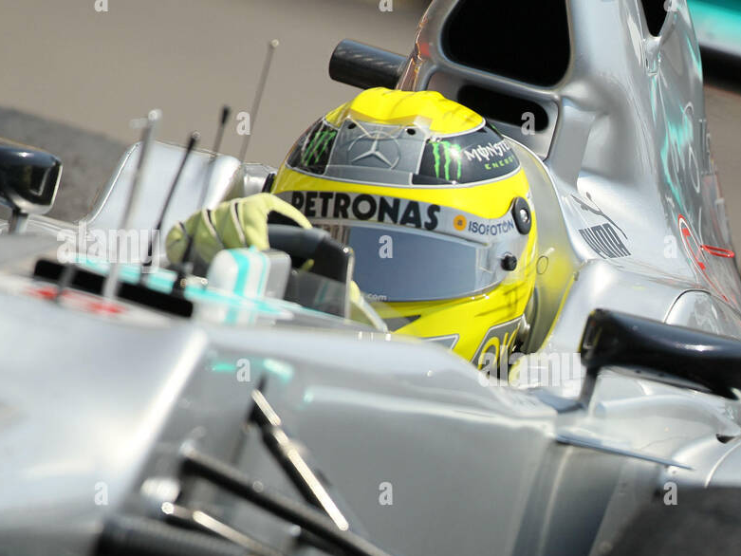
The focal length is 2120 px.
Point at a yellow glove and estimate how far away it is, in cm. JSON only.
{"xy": [229, 228], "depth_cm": 192.5}
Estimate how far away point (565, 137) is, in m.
2.72
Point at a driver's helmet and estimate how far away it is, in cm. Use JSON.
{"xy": [422, 216], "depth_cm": 219.2}
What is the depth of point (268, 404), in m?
1.54
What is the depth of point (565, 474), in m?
1.80
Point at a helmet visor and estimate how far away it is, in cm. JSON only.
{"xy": [415, 264], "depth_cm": 218.2}
